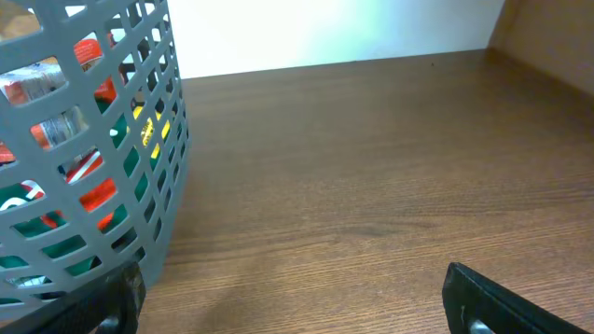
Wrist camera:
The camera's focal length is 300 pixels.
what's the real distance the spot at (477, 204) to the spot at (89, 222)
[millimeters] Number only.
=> 335
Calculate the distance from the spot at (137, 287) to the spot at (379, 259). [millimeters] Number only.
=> 217
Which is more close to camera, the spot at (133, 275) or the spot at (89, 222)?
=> spot at (133, 275)
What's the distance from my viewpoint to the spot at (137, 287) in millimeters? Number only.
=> 92
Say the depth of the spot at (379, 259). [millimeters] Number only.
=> 267
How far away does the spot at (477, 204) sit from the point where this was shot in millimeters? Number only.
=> 313
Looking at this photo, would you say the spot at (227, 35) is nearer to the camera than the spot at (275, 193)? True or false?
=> False.
